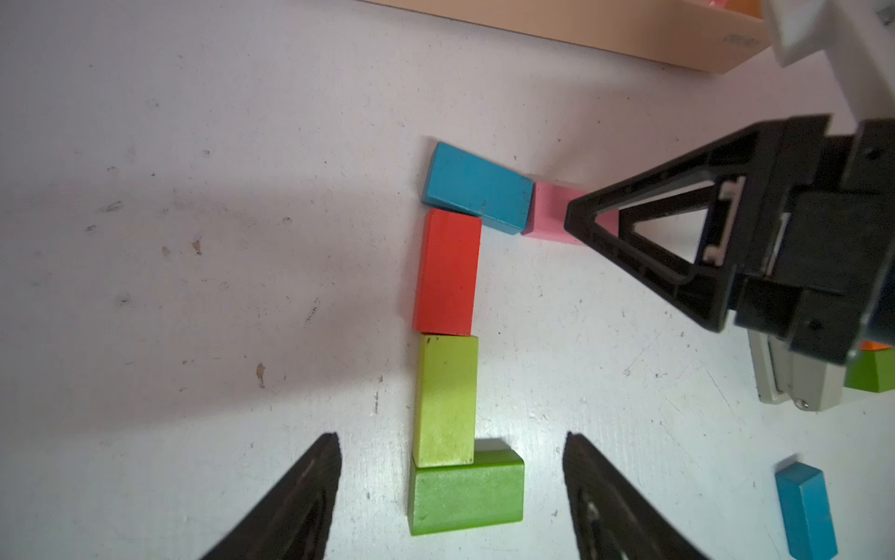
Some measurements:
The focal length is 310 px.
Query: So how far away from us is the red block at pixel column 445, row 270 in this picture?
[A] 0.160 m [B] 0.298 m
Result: [A]
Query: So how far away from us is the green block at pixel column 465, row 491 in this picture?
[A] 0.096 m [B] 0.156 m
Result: [B]
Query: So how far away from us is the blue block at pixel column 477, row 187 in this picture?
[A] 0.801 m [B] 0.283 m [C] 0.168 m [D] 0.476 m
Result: [C]
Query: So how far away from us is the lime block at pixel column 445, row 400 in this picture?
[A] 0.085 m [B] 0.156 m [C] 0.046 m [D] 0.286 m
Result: [B]
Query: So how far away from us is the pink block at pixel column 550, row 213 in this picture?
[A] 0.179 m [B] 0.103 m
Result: [A]
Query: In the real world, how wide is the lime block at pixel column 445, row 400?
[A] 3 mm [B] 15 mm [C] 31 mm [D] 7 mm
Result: [C]
